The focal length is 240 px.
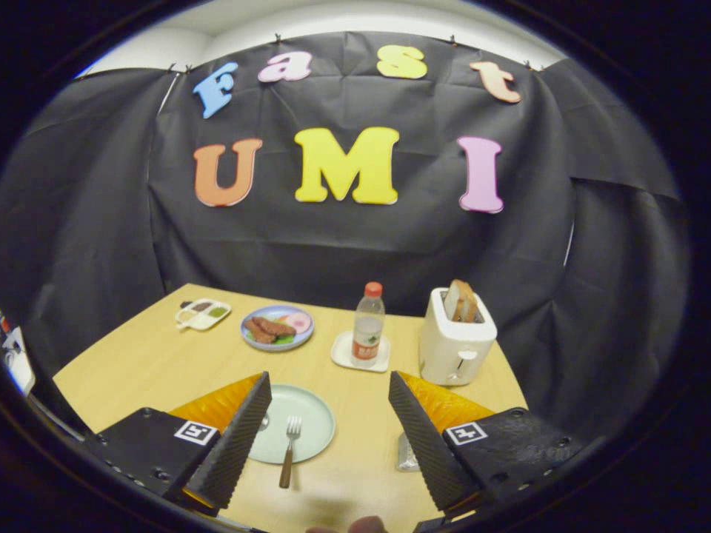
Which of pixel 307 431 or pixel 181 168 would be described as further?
pixel 181 168

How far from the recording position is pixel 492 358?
0.492 meters

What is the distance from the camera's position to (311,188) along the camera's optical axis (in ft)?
2.404

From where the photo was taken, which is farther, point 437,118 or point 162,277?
point 162,277

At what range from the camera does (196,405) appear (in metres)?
0.076

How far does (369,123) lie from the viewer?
0.647m

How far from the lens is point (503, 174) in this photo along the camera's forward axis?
24.99 inches

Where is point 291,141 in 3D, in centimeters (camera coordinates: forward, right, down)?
(68.5, -20.6, -49.0)

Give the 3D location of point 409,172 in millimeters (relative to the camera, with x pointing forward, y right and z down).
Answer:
(687, 177, -341)

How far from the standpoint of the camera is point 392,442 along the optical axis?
0.952ft

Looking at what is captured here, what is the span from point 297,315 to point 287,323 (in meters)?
0.042

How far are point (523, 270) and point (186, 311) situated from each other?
116.6 centimetres

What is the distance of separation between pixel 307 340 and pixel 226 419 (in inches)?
20.61

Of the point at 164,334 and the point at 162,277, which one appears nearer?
the point at 164,334

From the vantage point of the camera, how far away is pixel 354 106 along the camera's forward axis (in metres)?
0.629

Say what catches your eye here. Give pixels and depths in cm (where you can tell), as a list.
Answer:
- small divided sauce dish (203, 313): 60.9 cm
- white toaster (455, 337): 38.9 cm
- wire cutlery holder (406, 453)
- water bottle (368, 323)
- fork (289, 450)
- spoon (264, 423)

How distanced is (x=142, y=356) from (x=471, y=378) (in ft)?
2.647

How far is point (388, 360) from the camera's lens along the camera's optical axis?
1.669 ft
